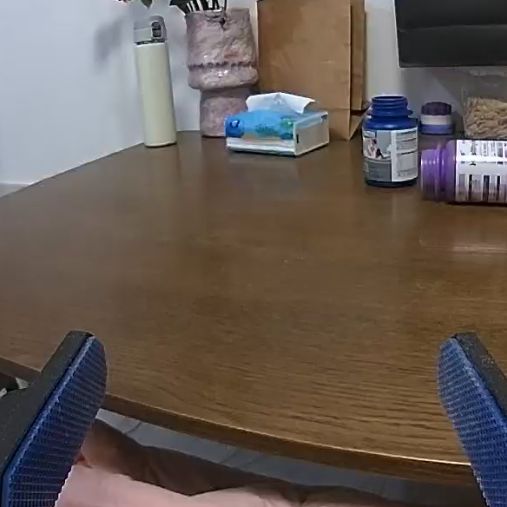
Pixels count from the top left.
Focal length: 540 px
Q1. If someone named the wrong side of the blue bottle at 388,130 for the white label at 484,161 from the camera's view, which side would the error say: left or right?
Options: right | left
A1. left

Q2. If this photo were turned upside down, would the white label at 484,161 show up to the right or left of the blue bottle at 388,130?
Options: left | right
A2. left

